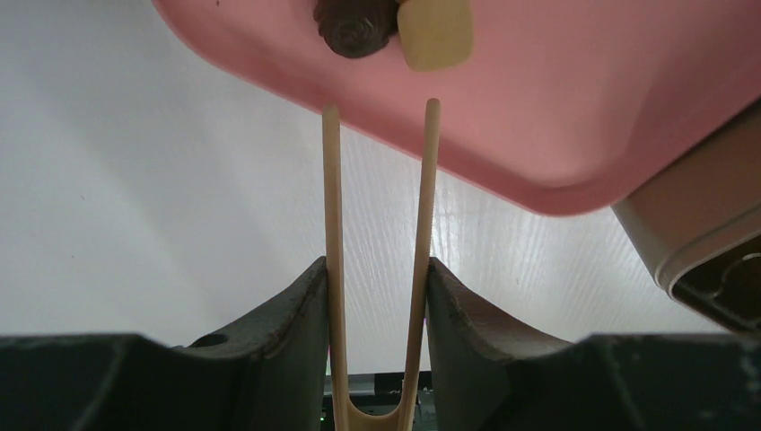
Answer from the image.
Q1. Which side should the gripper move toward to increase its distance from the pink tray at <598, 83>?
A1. Left

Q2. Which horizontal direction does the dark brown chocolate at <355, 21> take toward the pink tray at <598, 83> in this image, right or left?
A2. Right

